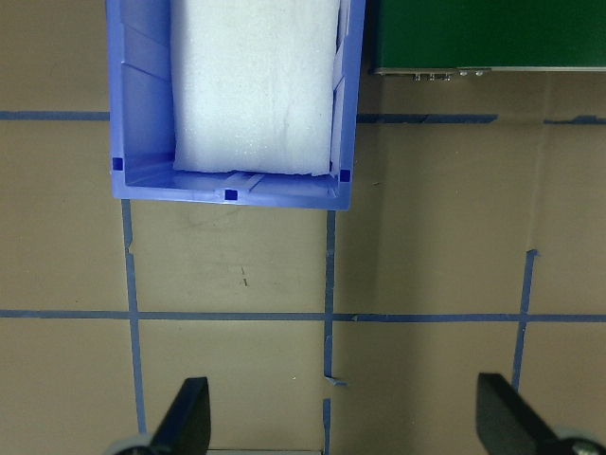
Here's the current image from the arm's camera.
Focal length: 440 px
The range from the camera to the surface at (239, 269) is fifty-three centimetres.
As far as I can tell, the surface at (340, 304) is fifty-four centimetres from the camera.
The direct distance between the surface at (42, 60) and the surface at (558, 84) works out to fifty-seven centimetres.
Going straight from the surface at (491, 100) to the surface at (216, 68) covers thirty centimetres.
